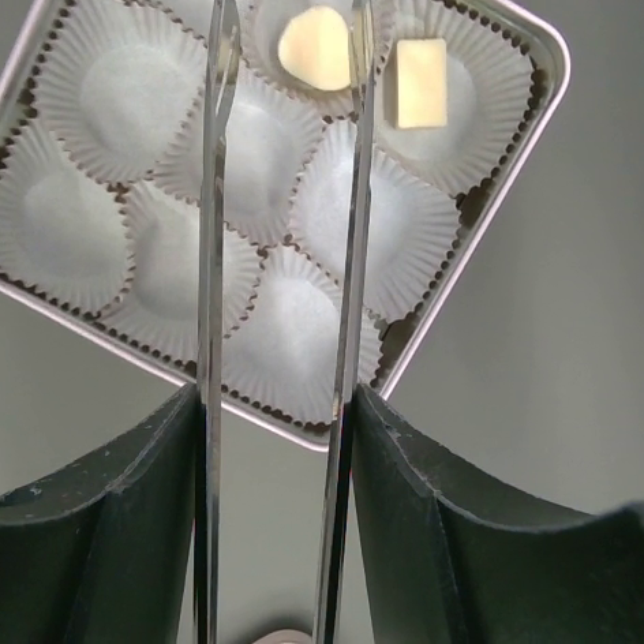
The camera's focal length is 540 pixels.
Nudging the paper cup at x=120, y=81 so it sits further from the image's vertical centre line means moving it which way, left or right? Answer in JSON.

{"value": "left"}

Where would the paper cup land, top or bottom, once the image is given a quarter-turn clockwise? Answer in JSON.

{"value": "top"}

